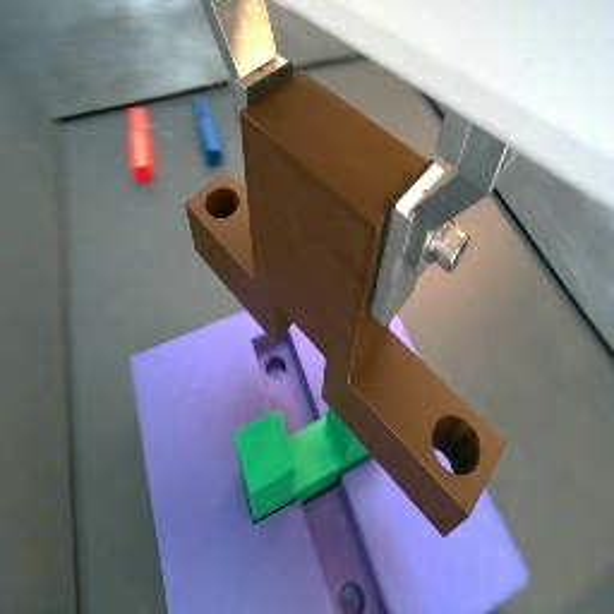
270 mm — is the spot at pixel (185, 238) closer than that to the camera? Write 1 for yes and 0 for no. 0
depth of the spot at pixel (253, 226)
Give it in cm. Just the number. 17.9
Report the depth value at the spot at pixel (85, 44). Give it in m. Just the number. 0.512
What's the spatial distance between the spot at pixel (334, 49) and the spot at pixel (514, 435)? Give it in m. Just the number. 0.510
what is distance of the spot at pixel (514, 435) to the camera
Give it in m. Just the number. 0.357
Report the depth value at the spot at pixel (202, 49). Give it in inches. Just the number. 21.9
